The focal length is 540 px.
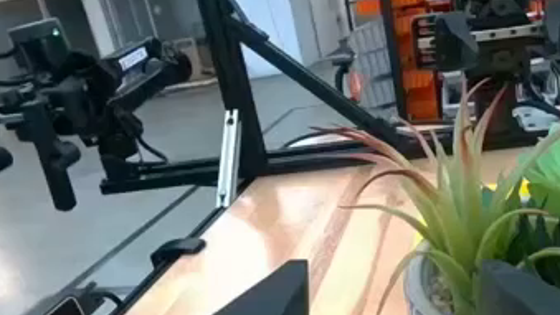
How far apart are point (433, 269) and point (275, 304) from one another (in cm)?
13.8

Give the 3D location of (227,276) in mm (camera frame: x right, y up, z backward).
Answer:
(-51, -118, -532)

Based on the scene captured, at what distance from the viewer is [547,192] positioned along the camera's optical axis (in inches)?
7.32

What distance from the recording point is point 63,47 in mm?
794

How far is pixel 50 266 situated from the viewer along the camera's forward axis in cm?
286.4

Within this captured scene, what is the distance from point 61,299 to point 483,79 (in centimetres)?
53.7

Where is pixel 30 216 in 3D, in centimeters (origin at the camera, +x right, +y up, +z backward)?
(-165.1, -40.5, -375.5)

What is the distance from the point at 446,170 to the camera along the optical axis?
7.70 inches

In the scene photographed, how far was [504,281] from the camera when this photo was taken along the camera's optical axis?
88mm

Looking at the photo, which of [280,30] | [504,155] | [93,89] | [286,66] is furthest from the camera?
[280,30]

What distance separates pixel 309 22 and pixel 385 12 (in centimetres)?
263.3

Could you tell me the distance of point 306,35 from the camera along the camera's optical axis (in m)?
5.095

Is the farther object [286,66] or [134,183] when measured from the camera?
[134,183]

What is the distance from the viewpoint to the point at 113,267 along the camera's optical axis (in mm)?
2722

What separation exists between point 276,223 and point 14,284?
8.355ft

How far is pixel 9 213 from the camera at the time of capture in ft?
12.759

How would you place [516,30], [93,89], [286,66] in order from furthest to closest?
[93,89]
[286,66]
[516,30]

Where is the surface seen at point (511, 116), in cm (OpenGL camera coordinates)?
(30.7, 5.5, -68.6)

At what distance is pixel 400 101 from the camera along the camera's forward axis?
2646mm

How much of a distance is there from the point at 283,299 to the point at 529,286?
0.135ft

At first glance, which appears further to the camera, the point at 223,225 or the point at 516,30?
the point at 223,225

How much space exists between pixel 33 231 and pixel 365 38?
2329 millimetres

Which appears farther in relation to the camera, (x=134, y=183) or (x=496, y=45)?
(x=134, y=183)
